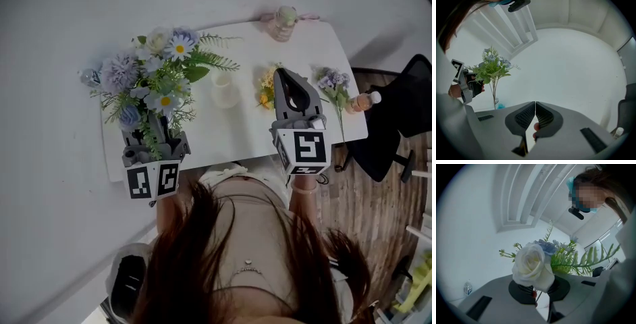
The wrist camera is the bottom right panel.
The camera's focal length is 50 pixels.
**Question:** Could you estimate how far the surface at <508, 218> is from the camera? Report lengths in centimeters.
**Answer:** 76.2

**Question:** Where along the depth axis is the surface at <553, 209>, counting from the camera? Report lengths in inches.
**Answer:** 62.6

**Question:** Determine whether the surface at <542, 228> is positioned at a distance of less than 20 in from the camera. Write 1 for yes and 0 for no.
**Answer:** 0

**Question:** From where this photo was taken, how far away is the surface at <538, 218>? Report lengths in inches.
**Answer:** 30.7

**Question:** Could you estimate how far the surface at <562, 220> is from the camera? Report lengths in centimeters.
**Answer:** 187.1

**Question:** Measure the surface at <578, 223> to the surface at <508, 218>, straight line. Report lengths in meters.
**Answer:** 2.938

